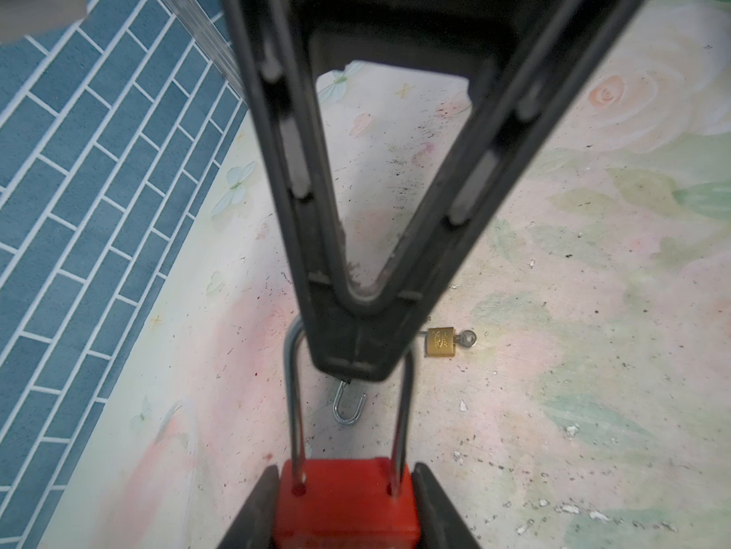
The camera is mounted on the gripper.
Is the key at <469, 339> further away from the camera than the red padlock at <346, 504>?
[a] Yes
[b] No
[a] Yes
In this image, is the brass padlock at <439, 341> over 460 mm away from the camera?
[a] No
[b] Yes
[a] No
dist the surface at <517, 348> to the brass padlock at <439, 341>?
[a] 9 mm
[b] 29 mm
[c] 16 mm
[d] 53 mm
[d] 53 mm
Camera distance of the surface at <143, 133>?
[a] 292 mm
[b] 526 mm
[b] 526 mm
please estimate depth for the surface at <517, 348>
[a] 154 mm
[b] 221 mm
[b] 221 mm
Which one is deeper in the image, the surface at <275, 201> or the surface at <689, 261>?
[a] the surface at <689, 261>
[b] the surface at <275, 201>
[a] the surface at <689, 261>
